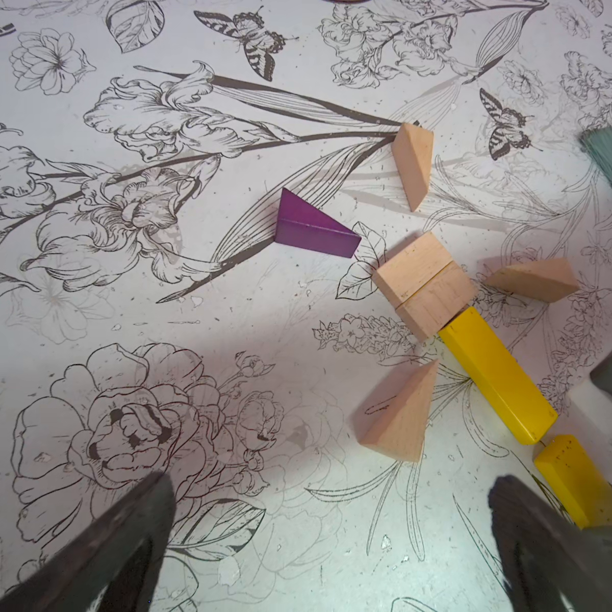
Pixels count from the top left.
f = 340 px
[request] left or right: which way must the yellow bar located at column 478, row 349 shift to be centred horizontally in the frame?
[reply] left
[request] Is the width of the yellow bar over 6 cm?
[reply] no
